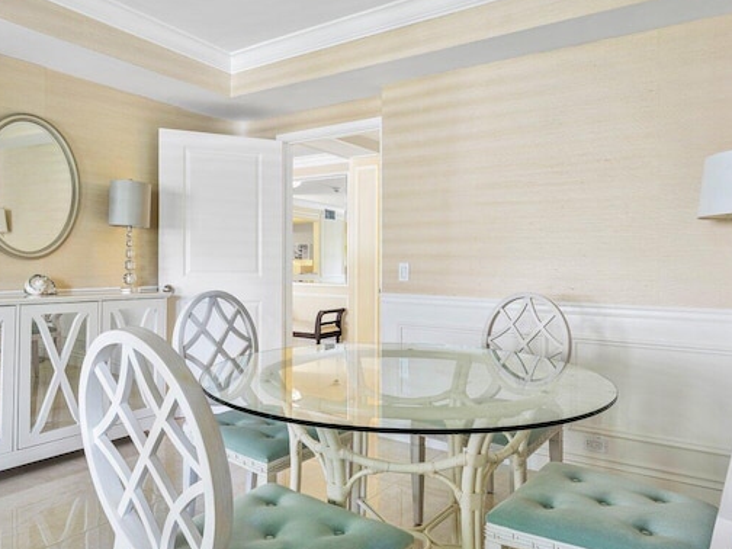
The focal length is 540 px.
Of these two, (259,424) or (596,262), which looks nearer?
(259,424)

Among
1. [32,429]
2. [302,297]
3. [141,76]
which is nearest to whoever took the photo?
[32,429]

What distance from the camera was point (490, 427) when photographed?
4.46 ft

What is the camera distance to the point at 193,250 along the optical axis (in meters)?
3.87

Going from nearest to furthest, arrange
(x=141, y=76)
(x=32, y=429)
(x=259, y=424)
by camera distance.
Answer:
(x=259, y=424) < (x=32, y=429) < (x=141, y=76)

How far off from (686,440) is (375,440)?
175 centimetres

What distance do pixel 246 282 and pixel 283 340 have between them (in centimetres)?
55

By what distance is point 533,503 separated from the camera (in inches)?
58.9

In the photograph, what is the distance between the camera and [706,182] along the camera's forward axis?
2.32 metres

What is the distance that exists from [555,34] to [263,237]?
2.38 meters

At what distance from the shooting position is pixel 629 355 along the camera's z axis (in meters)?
2.80

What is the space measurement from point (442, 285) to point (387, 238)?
500mm

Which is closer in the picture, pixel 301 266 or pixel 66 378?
pixel 66 378

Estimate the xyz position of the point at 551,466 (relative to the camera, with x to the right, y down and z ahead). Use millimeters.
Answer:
(589, 613, 1757)

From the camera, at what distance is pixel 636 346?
279 centimetres

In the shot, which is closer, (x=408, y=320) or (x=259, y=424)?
(x=259, y=424)

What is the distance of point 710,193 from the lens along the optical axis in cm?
230

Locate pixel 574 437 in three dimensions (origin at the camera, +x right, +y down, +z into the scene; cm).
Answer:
(112, 87, 296)

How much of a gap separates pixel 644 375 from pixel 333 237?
5.66 metres

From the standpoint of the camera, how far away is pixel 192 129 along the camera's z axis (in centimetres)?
419

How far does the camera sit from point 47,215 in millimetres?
3276

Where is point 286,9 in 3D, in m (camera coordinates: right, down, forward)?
(-0.45, -1.51, 3.06)

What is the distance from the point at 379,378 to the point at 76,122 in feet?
9.10
